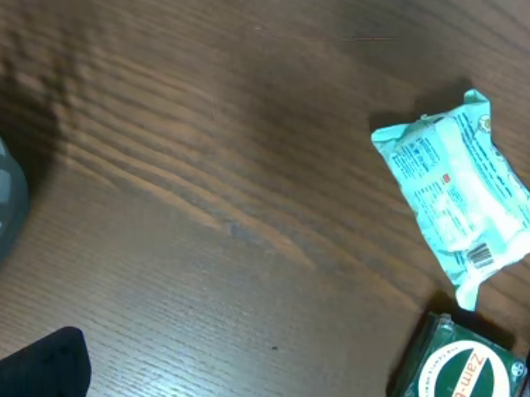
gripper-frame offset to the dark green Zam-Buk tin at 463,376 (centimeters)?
9.3 cm to the right, then 14.3 cm down, then 12.3 cm forward

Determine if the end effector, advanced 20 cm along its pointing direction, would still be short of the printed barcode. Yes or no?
No

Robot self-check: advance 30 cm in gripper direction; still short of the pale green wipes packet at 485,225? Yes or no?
No

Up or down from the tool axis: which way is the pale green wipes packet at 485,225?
Down

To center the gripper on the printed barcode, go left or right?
Right

